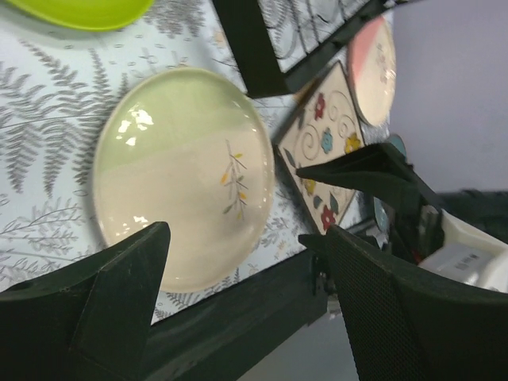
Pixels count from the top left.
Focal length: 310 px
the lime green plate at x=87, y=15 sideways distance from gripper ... left: 110 mm
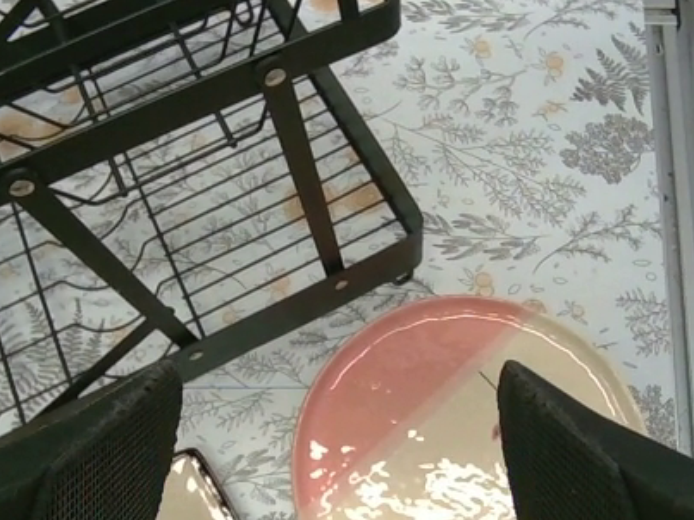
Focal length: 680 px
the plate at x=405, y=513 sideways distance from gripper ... right: 37 mm
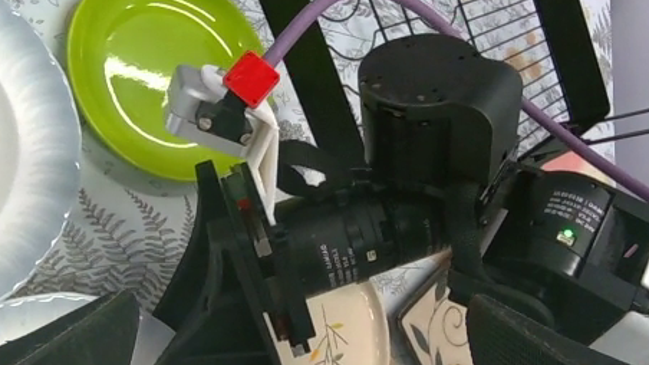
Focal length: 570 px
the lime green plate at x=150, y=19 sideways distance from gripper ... left: 106 mm
